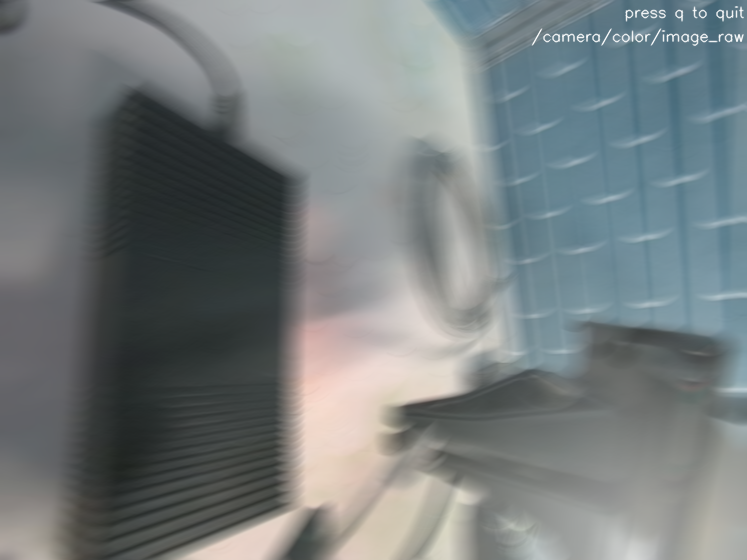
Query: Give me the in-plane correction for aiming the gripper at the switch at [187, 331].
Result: left 0.069 m, up 0.034 m
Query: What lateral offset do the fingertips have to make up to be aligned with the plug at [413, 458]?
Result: right 0.008 m
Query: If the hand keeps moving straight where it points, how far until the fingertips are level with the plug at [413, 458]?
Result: 0.023 m
